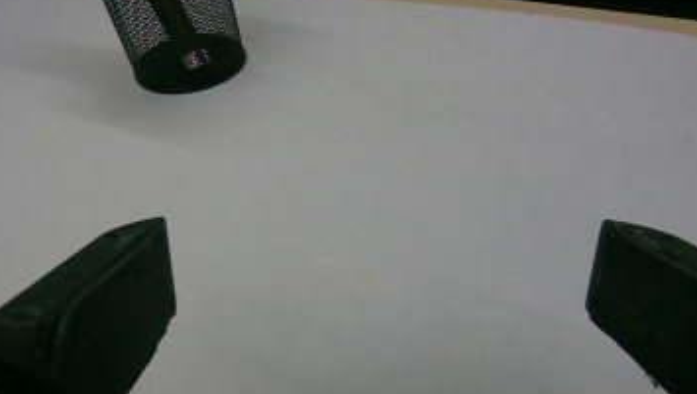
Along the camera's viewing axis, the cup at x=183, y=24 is 11 in out.
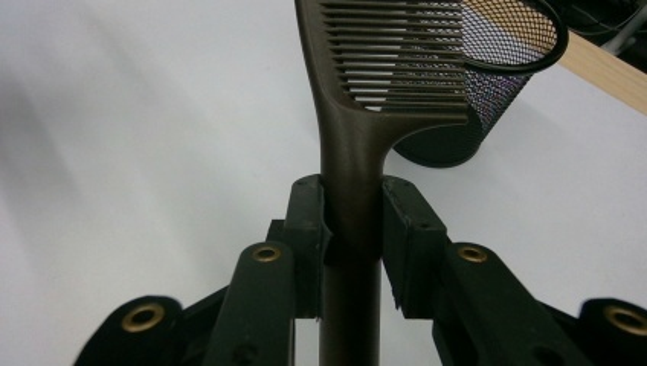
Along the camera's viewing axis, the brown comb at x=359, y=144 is 3 in out.
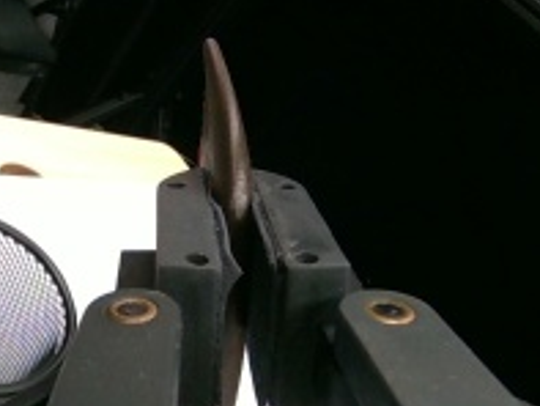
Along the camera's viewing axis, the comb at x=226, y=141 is 4 in out.
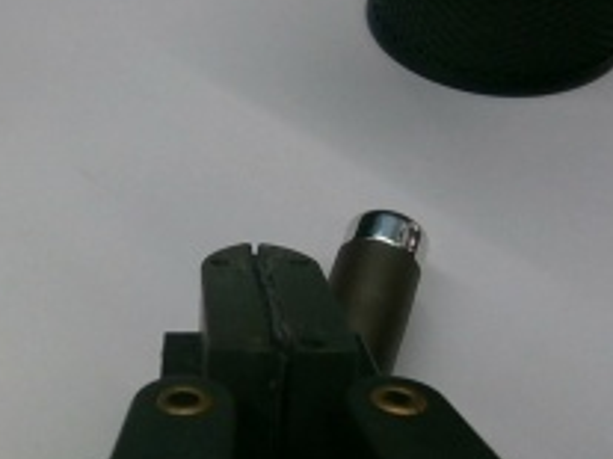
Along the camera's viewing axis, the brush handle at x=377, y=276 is 5 in out.
